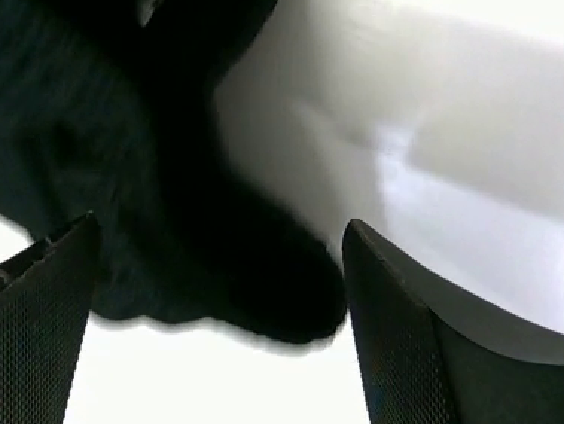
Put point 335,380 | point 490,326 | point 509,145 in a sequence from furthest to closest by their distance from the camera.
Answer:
point 335,380 → point 509,145 → point 490,326

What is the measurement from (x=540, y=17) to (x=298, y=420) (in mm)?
169

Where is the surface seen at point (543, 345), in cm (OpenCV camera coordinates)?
(3.1, 1.6, 7.4)

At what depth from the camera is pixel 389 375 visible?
10.6 centimetres

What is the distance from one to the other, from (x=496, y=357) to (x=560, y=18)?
102mm

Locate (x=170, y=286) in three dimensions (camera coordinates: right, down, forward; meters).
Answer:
(-0.033, 0.021, 0.172)

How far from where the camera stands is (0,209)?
0.211 metres

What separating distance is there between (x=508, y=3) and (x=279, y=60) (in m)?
0.064

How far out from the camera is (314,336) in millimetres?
179

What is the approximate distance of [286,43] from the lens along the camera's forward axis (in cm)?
16.9

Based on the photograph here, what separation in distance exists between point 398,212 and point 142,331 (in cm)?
13.3

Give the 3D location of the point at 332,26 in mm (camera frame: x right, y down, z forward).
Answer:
(14, -52, 161)

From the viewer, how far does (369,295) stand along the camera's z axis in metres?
0.120

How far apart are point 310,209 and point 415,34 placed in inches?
2.55

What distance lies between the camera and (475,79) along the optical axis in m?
0.151

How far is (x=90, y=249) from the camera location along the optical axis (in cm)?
13.9

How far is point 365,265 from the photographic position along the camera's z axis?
0.124m

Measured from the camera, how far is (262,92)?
0.179 meters

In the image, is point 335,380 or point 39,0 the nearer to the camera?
point 39,0

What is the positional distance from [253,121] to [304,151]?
0.019 meters

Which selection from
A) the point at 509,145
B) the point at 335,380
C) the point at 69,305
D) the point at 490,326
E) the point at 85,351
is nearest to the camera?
the point at 490,326

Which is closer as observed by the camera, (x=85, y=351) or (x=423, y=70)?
(x=423, y=70)

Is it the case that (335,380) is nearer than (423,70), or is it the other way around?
(423,70)
